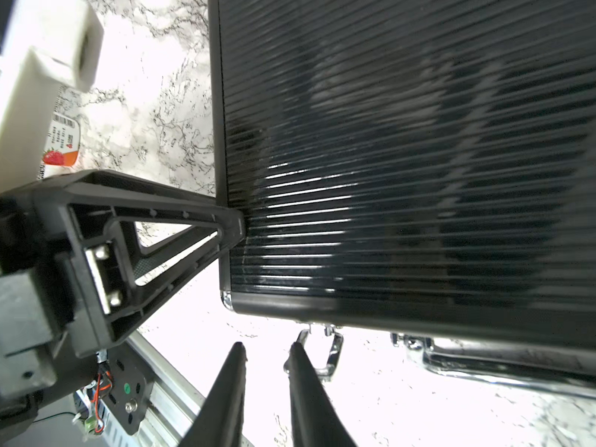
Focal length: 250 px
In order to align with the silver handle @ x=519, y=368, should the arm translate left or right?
right
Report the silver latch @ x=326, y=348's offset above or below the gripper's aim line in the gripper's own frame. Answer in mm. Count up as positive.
-68
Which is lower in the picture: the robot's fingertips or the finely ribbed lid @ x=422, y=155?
the robot's fingertips
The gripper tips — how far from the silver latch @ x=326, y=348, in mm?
98
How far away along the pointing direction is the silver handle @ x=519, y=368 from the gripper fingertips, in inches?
0.8
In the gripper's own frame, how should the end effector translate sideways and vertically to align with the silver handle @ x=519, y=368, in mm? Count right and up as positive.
[126, -32]
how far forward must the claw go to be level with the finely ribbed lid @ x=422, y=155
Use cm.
4.5
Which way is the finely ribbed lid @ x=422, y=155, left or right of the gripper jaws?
right
